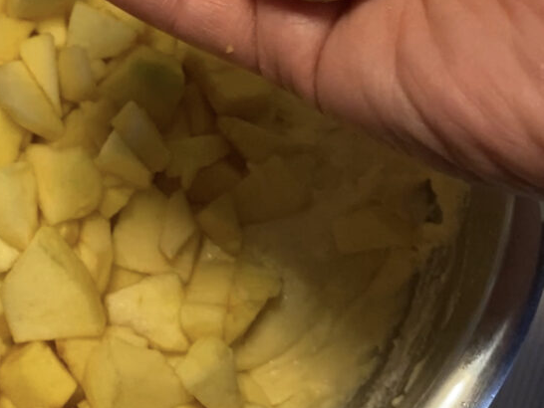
distance from the diced apple piece at (51, 293) to the surface at (464, 203) is roughly 11.1cm
In camera coordinates, the diced apple piece at (51, 293) has a depth of 32.6cm.
Judging by eye, the surface at (521, 246) is 32.4cm from the camera.
The distance between the camera and the surface at (464, 203) comes out to 34.3cm.
